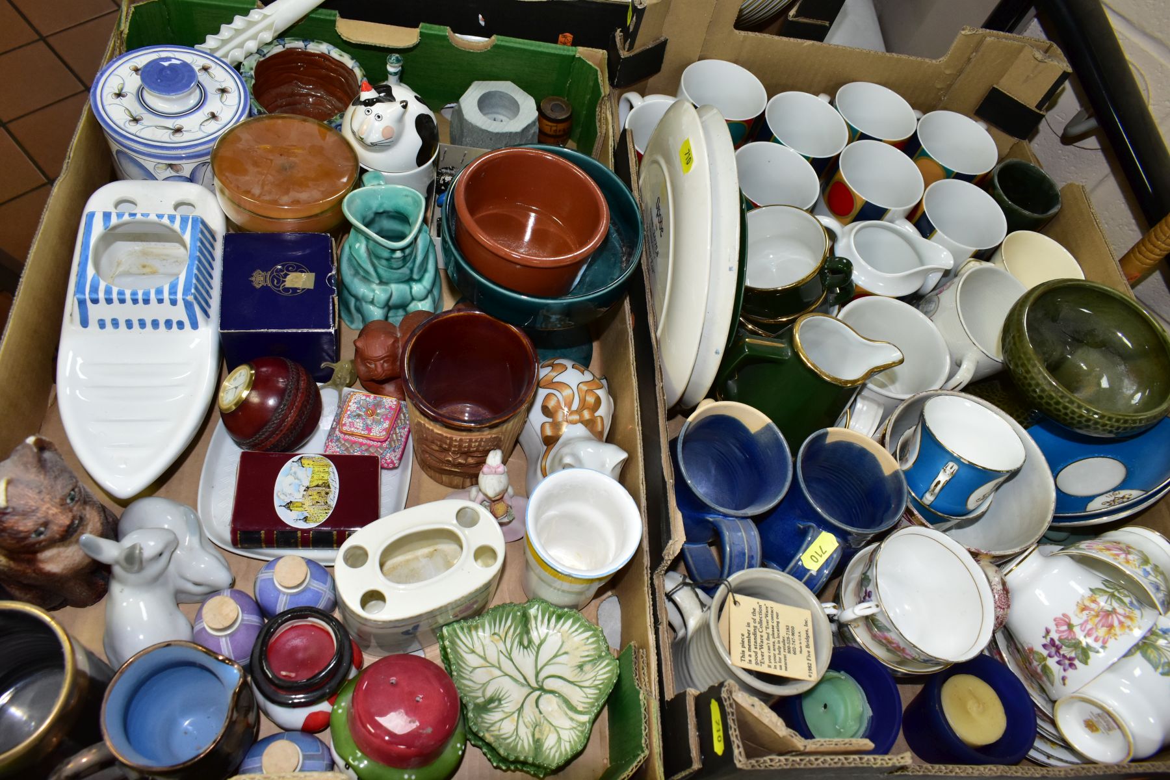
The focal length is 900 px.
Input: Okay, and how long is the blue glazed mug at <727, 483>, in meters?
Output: About 0.121 m.
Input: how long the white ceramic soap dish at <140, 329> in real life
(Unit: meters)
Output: I'd say 0.208 m.
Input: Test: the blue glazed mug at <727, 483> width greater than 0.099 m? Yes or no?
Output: No.
